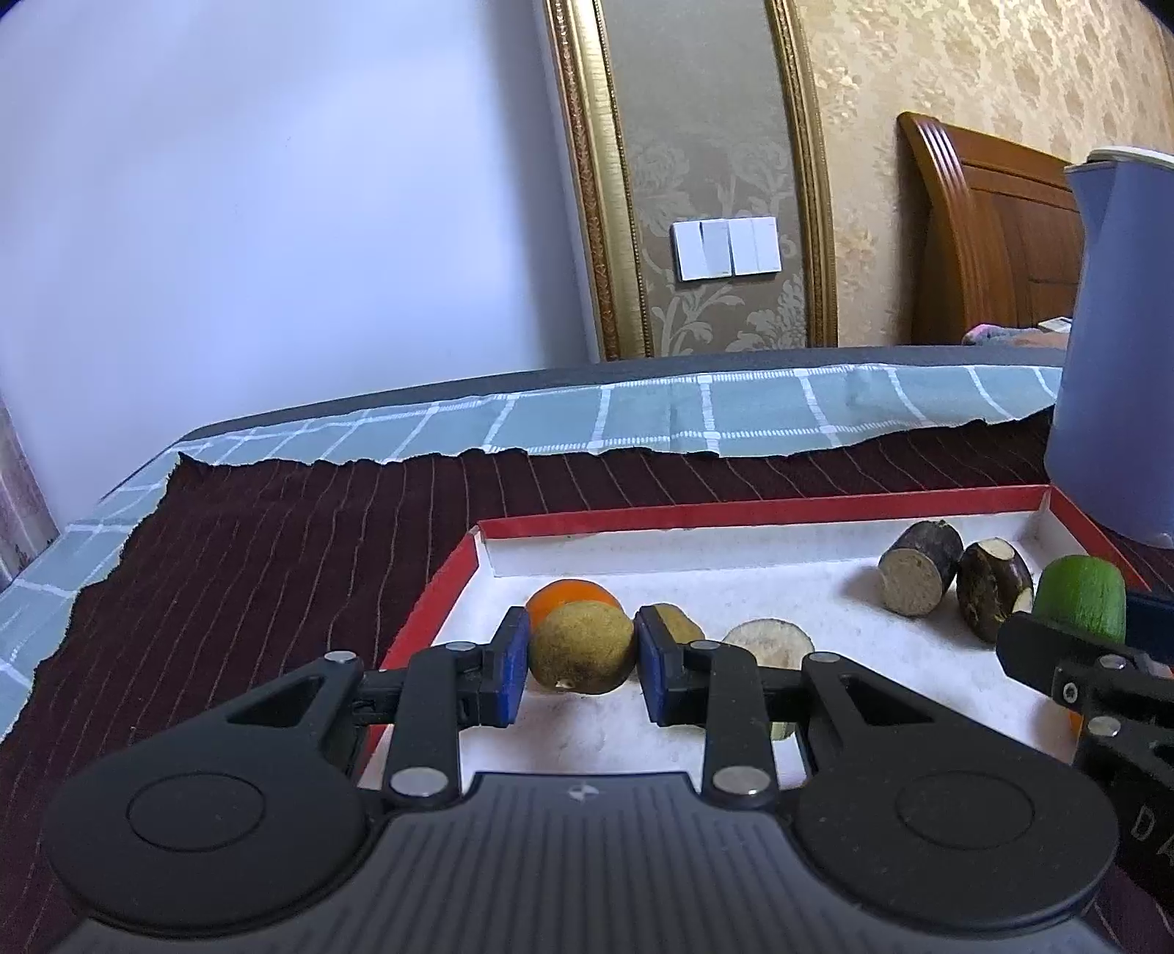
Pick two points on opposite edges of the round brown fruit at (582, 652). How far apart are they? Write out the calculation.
Actual size ≈ 2.5 cm
Edges: (582, 600), (582, 693)
Apparent size = 693 - 600 = 93 px
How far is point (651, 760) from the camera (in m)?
0.176
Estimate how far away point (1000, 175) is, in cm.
72.4
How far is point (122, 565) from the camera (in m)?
0.350
